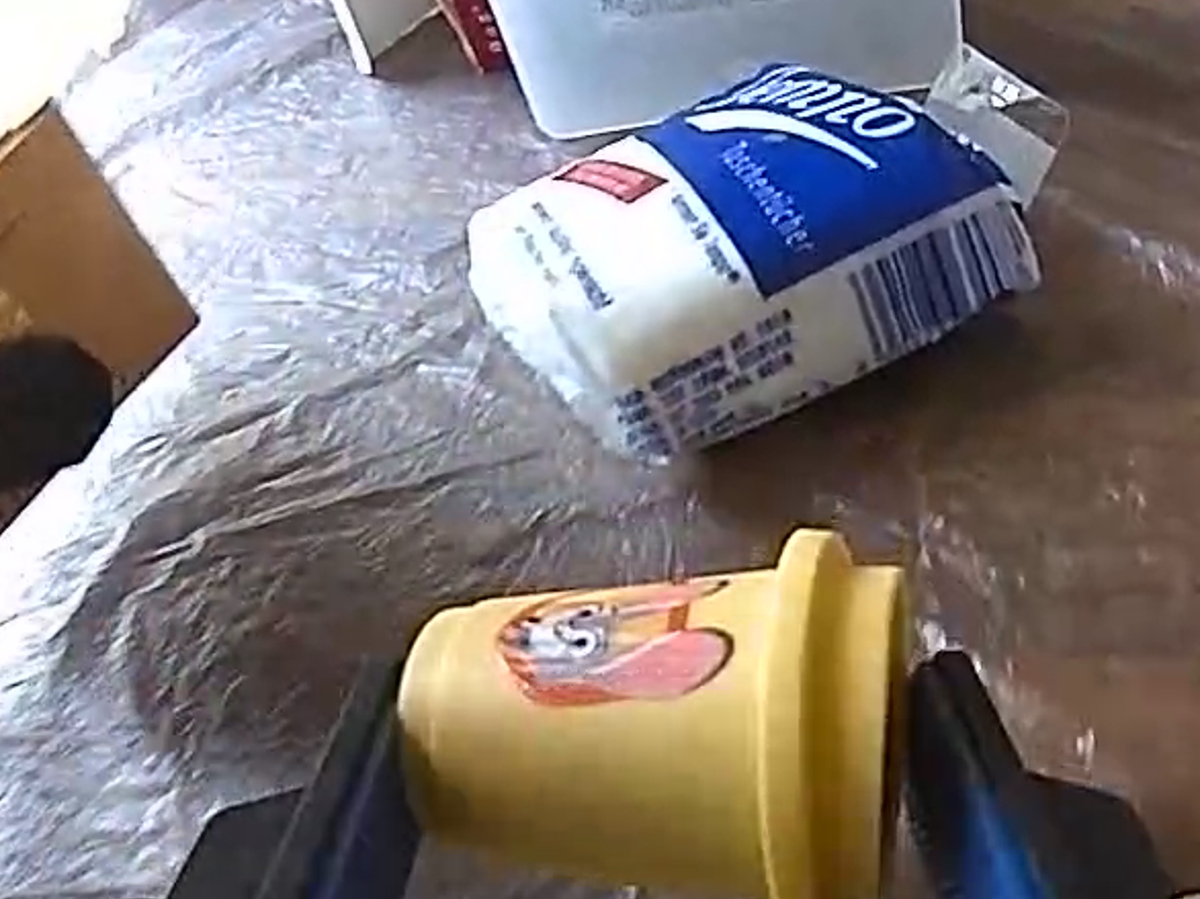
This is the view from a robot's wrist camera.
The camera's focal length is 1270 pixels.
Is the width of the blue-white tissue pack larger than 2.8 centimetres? yes
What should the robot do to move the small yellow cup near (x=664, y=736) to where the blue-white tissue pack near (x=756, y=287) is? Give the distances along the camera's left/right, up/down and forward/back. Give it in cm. 1.1 to the right, 4.3 up, 6.3 forward
